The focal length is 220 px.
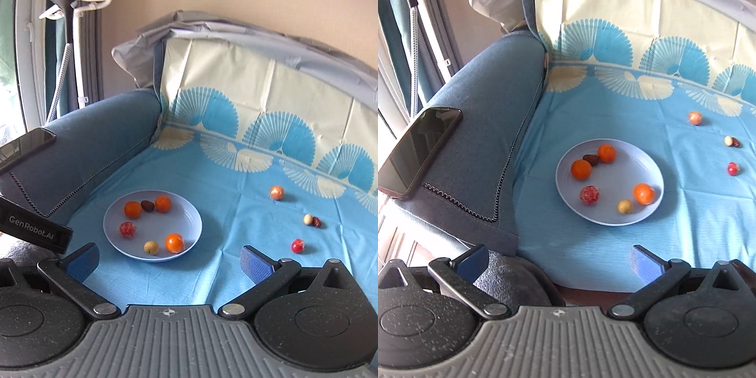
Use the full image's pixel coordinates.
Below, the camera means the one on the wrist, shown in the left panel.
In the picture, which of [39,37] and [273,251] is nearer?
[273,251]

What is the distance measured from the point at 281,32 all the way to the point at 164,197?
2.596ft

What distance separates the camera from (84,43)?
759 millimetres

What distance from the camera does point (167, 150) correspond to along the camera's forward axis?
73.2 centimetres

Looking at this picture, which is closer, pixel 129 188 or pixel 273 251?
pixel 273 251

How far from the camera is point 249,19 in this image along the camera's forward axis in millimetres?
658

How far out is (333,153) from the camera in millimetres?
670

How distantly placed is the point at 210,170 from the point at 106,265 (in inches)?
16.33

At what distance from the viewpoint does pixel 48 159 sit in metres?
0.372

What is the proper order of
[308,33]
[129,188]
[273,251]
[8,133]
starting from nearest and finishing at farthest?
[273,251] < [129,188] < [308,33] < [8,133]

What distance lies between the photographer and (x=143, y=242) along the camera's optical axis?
40.3 centimetres

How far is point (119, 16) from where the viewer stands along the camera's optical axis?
2.642 feet

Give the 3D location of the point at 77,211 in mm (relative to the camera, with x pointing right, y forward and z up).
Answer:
(-248, 440, -50)

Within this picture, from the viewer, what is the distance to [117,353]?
0.038 meters

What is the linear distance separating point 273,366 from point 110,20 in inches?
50.53

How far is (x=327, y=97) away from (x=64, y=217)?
868 millimetres

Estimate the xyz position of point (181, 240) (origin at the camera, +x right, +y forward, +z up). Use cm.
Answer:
(-1.2, 39.1, -9.4)
